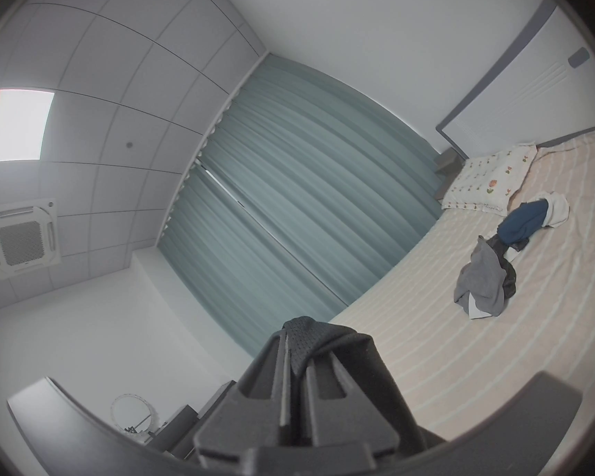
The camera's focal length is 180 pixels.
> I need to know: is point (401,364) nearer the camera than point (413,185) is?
yep
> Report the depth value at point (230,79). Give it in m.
around 1.57 metres
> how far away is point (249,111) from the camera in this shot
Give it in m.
around 1.76 metres
